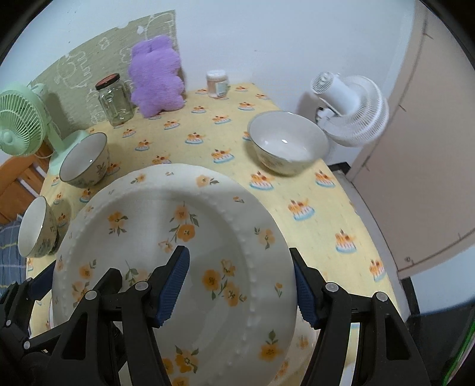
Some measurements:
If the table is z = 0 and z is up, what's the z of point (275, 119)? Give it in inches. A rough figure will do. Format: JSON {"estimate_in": 2}
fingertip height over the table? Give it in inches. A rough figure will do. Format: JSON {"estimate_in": 4}
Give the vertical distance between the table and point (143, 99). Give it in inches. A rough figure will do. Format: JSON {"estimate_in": 2}
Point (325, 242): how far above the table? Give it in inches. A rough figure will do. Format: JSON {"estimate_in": 0}
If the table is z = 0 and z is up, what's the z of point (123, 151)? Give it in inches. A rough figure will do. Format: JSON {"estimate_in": 0}
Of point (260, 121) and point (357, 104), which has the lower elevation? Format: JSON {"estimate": "point (357, 104)"}
